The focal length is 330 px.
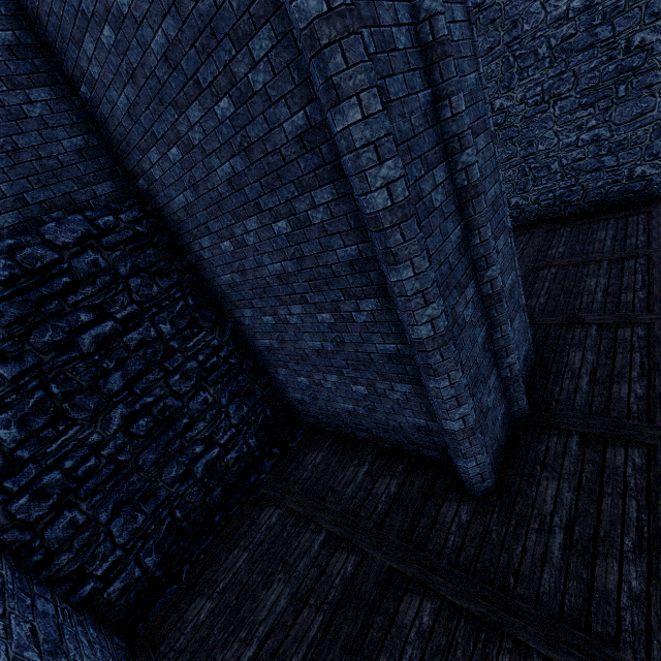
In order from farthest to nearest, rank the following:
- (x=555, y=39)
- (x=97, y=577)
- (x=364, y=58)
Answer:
(x=555, y=39), (x=97, y=577), (x=364, y=58)

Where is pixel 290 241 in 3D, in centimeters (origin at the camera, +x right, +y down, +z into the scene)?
(-56, -125, 463)

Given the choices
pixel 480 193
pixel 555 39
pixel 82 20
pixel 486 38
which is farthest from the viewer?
pixel 486 38

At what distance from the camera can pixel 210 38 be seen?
11.6 ft

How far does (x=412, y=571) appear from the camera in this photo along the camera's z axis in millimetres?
4402

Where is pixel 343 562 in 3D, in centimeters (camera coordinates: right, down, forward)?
(19, 344, 491)

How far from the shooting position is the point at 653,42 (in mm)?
8781

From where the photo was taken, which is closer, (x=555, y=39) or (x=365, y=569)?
(x=365, y=569)

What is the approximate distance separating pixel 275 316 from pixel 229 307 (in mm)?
1367

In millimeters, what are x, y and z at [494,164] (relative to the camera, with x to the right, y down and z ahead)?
(2459, -2490, 4965)

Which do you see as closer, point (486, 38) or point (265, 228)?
point (265, 228)

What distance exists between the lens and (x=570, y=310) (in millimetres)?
7602

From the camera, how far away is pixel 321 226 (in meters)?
4.15

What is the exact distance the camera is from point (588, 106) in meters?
10.2

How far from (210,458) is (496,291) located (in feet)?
19.4

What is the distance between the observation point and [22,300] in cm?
482

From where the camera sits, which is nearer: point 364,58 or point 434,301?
point 364,58

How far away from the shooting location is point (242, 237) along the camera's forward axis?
5219 millimetres

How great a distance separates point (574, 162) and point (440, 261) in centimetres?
1127

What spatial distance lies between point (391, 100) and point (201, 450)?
6385 mm

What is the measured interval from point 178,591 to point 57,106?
8.27 m

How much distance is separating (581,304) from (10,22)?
38.4ft

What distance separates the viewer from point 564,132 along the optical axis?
10805 mm
